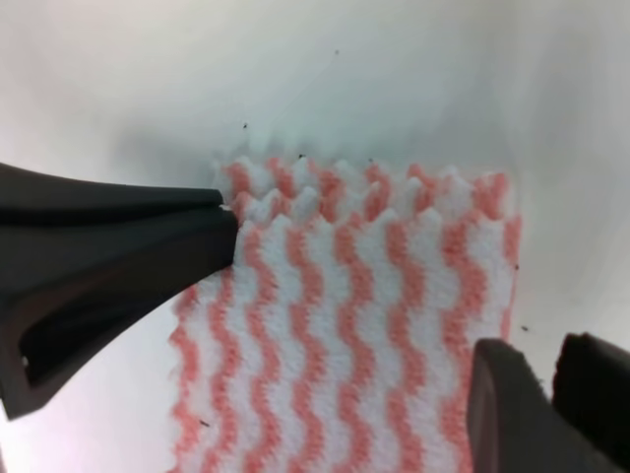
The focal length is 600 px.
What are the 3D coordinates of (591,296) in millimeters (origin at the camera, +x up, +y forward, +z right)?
(-10, 150, 71)

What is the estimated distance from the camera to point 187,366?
0.566 feet

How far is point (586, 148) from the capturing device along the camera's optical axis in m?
0.15

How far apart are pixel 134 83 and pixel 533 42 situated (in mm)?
124

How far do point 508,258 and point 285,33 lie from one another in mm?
93

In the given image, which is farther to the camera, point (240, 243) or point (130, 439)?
point (130, 439)

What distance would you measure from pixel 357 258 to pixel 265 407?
0.05m

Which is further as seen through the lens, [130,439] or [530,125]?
[130,439]

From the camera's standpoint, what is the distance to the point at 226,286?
0.528 feet

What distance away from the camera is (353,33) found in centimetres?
17.0

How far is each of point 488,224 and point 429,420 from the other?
4.9cm

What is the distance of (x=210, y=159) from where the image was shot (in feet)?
0.63

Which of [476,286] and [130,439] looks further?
[130,439]

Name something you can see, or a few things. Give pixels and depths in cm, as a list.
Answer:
- towel (364, 286): 14.6 cm

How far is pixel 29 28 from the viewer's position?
0.715ft

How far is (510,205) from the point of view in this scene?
156mm

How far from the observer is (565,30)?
5.89 inches

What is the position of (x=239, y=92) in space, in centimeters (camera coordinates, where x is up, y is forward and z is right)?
(5.0, 18.6, -2.0)
